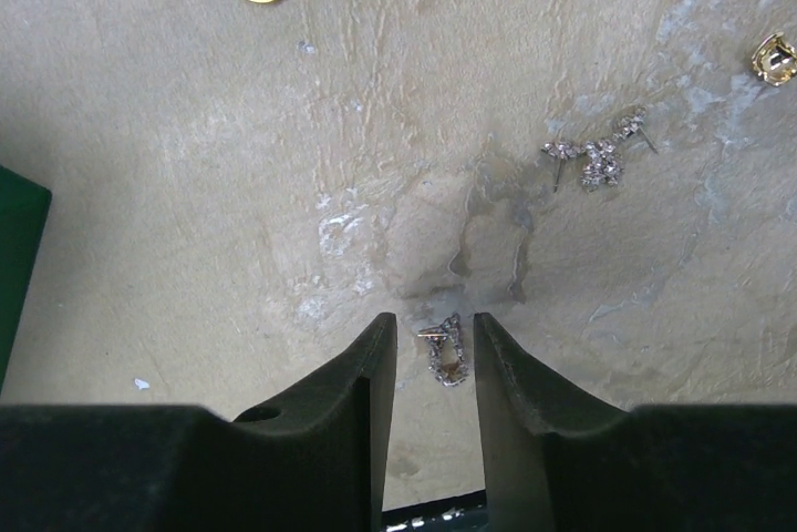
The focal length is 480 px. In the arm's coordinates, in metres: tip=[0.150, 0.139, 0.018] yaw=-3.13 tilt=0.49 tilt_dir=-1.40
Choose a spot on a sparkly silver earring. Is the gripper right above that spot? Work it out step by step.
Sparkly silver earring: at (452, 371)
Spot straight below the gripper: (437, 303)
Offset right in the picture ≈ 0.005 m
Offset up in the picture ≈ -0.029 m
Picture right, in the arm's axes = (cos(yaw), sin(yaw)) = (cos(-3.13), sin(-3.13)) = (-1.000, -0.012)
Picture up, in the arm's axes = (-sin(yaw), cos(yaw)) = (0.012, -1.000)
Move = offset right * picture right + offset up * picture up = 0.005 * (-1.000, -0.012) + (-0.029) * (0.012, -1.000) = (-0.005, 0.029) m
Goal = tip + move = (0.150, 0.139) + (-0.005, 0.029) = (0.145, 0.168) m
Length of the move = sqrt((-0.005)^2 + 0.029^2) = 0.029 m
Lined up (within 0.02 m)? 0.029 >= 0.02, so no
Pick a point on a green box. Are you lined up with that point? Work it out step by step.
Green box: at (4, 202)
Spot straight below the gripper: (437, 303)
Offset right in the picture ≈ -0.127 m
Offset up in the picture ≈ 0.036 m
Picture right, in the arm's axes = (cos(yaw), sin(yaw)) = (cos(-3.13), sin(-3.13)) = (-1.000, -0.012)
Picture up, in the arm's axes = (-sin(yaw), cos(yaw)) = (0.012, -1.000)
Move = offset right * picture right + offset up * picture up = -0.127 * (-1.000, -0.012) + 0.036 * (0.012, -1.000) = (0.127, -0.034) m
Goal = tip + move = (0.150, 0.139) + (0.127, -0.034) = (0.277, 0.105) m
Length of the move = sqrt(0.127^2 + (-0.034)^2) = 0.131 m
Lined up (within 0.02 m)? 0.131 >= 0.02, so no
